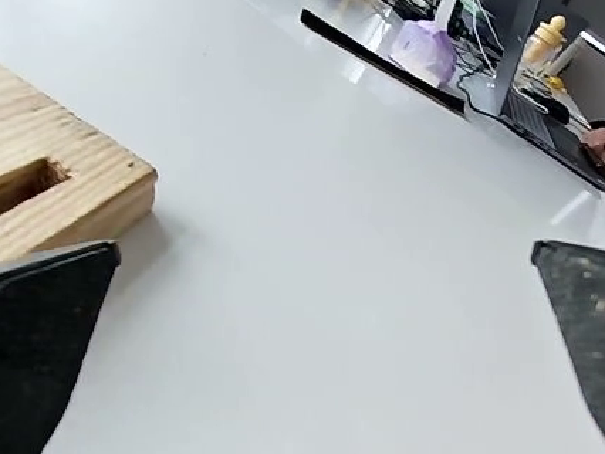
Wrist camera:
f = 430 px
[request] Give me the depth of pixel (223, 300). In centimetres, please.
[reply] 18.7
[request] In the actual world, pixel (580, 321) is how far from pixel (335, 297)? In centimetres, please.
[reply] 14.7
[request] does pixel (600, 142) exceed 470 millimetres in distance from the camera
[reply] yep
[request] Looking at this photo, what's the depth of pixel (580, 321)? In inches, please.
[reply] 3.0
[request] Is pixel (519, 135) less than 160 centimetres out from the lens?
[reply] yep
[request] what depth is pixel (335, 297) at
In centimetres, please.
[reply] 21.8
